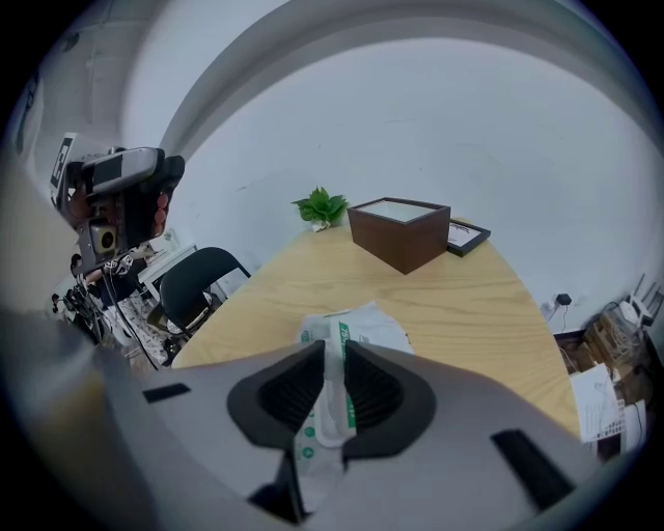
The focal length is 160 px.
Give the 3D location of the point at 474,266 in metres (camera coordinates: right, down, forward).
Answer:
(0.266, 0.002, 0.239)

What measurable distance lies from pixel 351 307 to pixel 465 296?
180 mm

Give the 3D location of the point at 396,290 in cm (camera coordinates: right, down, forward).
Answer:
(10.4, 4.3, 24.8)

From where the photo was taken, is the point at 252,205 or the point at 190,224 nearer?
the point at 252,205

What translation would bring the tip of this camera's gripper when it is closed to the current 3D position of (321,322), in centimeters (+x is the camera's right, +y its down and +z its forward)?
(-0.8, 1.4, 7.0)

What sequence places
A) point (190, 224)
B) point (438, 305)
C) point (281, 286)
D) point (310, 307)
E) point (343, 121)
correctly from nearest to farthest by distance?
point (438, 305), point (310, 307), point (281, 286), point (343, 121), point (190, 224)

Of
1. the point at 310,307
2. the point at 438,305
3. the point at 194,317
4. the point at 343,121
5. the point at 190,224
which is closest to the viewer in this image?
the point at 438,305

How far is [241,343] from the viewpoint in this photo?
224 mm

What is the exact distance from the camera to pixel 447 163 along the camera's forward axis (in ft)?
1.17

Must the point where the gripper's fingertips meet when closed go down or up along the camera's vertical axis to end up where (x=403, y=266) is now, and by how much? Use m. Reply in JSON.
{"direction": "up", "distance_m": 0.051}

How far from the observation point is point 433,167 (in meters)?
0.38

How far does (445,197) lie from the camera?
411 millimetres

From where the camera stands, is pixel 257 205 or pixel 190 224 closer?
pixel 257 205

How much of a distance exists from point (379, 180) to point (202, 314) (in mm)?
1273

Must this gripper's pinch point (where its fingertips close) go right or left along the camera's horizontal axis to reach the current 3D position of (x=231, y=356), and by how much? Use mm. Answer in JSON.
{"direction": "left", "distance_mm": 157}

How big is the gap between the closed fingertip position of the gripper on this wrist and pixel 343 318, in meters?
0.07

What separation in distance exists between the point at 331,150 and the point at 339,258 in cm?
37.4

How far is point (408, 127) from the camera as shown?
13.40 inches

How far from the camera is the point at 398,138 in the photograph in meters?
0.37

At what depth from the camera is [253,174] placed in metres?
0.60

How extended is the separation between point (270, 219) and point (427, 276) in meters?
0.70

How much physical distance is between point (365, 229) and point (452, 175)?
13.51 inches

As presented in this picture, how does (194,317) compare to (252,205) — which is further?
(194,317)

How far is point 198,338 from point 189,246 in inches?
60.18

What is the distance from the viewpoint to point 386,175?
44.6 cm

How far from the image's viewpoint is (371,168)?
0.45 metres

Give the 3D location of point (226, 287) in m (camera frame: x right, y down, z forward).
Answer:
(-1.083, 0.231, 1.397)
